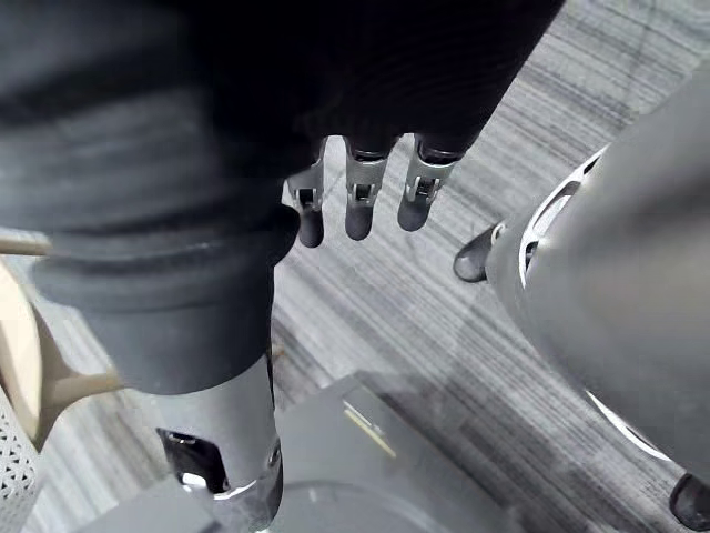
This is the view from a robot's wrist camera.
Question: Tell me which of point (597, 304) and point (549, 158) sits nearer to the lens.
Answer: Point (597, 304).

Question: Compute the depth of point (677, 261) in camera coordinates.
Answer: 93mm.

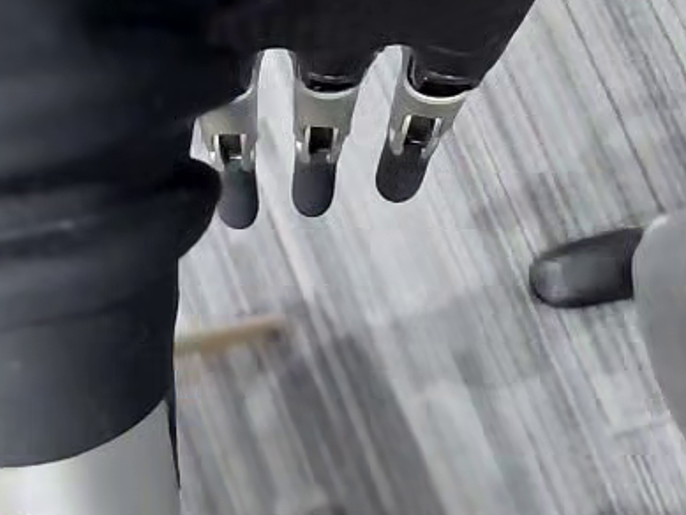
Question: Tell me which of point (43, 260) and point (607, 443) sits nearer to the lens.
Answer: Point (43, 260).

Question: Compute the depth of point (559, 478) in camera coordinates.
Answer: 567mm.

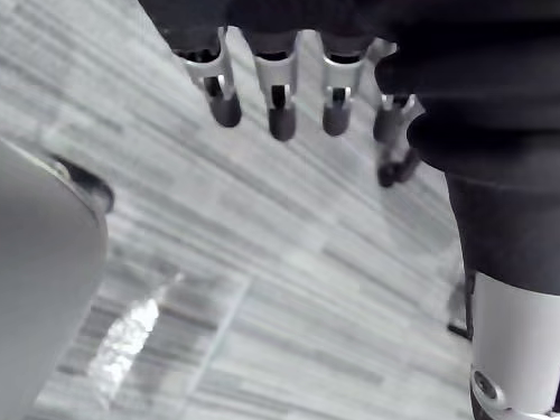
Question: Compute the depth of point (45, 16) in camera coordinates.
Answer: 521mm.

